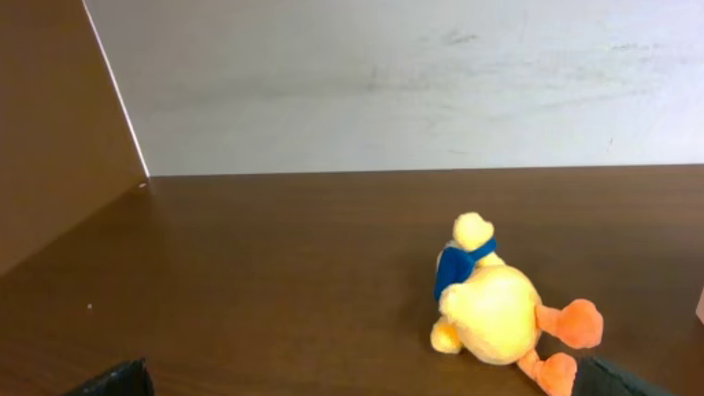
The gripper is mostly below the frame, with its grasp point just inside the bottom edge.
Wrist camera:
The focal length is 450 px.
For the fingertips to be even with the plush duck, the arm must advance 16.2cm.
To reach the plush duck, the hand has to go right.
